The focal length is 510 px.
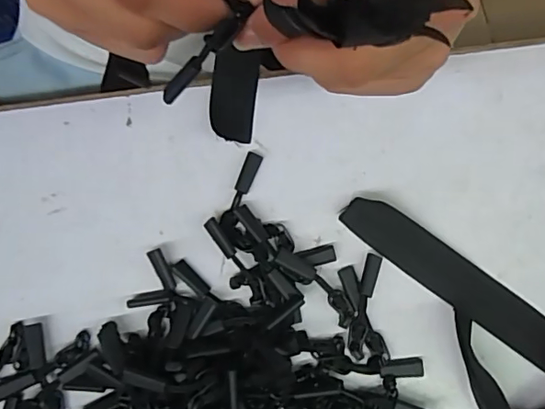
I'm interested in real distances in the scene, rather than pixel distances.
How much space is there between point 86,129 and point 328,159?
0.466ft

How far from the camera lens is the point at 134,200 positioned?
0.968 ft

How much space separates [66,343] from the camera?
0.927ft

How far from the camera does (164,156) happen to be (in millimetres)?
299

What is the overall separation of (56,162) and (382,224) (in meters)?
0.190

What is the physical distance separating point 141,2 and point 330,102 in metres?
0.149

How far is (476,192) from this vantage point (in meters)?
0.293

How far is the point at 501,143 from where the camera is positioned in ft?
0.981

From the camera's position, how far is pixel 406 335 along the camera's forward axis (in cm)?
28.3

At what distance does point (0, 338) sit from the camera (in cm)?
28.0

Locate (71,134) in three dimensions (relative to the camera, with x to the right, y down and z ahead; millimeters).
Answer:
(-117, -41, 301)

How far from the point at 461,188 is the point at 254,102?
130 mm

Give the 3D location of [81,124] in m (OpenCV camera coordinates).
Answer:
(-0.112, -0.047, 0.303)

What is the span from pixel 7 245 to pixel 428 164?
0.244 metres

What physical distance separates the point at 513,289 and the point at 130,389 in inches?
8.42

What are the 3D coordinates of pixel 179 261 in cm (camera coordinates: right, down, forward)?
(-5.2, 3.2, 28.8)

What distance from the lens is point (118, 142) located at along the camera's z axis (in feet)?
0.986

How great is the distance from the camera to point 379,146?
298 millimetres
